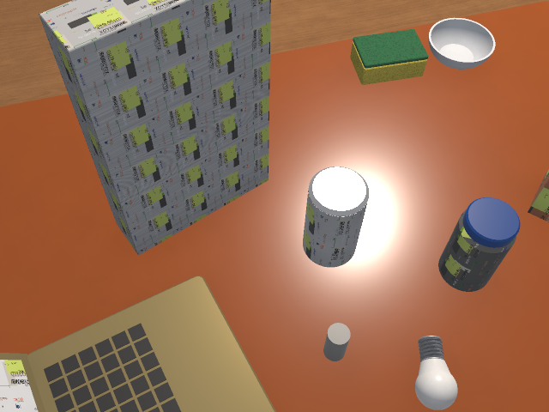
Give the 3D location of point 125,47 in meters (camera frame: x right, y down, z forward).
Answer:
(-0.124, -0.132, 0.507)

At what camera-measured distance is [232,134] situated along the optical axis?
0.688 metres

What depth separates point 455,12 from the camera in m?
2.121

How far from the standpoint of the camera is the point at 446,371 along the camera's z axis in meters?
0.634

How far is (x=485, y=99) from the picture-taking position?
2.956ft

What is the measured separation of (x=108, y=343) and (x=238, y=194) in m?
0.246

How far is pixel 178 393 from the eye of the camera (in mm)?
640

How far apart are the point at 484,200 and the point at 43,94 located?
1570mm

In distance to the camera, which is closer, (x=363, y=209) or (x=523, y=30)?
(x=363, y=209)

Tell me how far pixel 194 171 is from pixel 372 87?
1.154 ft

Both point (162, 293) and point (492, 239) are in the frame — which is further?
point (162, 293)

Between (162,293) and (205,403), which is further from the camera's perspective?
(162,293)

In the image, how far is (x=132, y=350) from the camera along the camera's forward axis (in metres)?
0.664

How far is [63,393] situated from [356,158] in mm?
468

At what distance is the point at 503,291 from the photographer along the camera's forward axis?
0.726 meters

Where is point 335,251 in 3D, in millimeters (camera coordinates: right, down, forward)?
(71, 52, 702)

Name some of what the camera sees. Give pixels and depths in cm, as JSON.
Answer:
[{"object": "jar", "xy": [479, 244], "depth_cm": 64.3}, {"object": "bowl", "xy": [461, 43], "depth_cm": 96.1}]

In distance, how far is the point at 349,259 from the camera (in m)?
0.739
